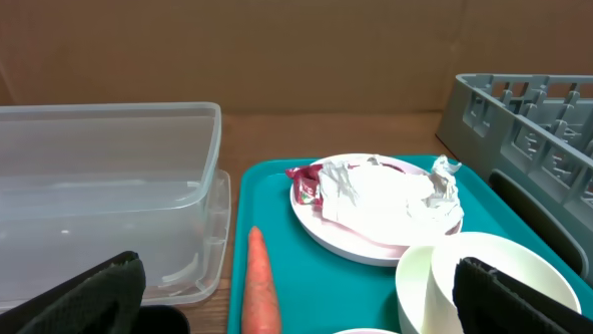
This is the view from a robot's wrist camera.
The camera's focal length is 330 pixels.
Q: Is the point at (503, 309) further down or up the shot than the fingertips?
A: In the shot, the point at (503, 309) appears further down.
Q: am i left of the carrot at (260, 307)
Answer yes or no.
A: No.
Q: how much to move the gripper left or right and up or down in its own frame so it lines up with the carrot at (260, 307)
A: Move the gripper 28 mm left and 130 mm down.
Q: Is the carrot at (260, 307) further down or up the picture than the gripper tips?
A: In the picture, the carrot at (260, 307) appears further down.
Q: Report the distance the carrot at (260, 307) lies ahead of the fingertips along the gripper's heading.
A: Estimated 91 mm.
